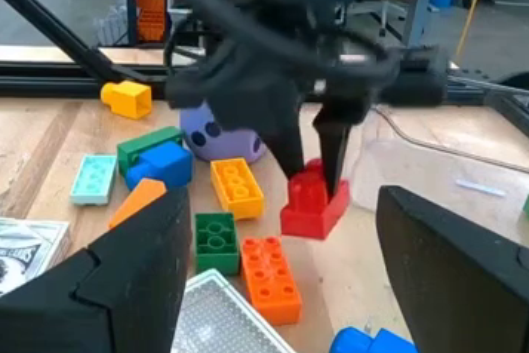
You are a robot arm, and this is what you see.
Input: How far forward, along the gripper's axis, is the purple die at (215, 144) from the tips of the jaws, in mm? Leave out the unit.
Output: 336
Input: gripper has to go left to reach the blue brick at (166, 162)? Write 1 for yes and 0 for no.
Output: 1
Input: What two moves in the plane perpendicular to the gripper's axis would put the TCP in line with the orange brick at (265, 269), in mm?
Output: 10 right / 158 down
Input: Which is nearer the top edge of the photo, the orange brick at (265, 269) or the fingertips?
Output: the fingertips
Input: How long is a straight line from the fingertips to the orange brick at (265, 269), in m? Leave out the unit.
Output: 0.240
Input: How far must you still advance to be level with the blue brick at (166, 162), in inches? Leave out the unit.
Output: 11.5
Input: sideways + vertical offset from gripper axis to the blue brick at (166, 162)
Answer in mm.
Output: 74 left / 129 down
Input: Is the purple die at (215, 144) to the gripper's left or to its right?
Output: left
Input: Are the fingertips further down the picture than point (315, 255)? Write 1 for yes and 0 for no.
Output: 0
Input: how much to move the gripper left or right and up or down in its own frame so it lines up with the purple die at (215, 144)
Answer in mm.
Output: 32 left / 130 down
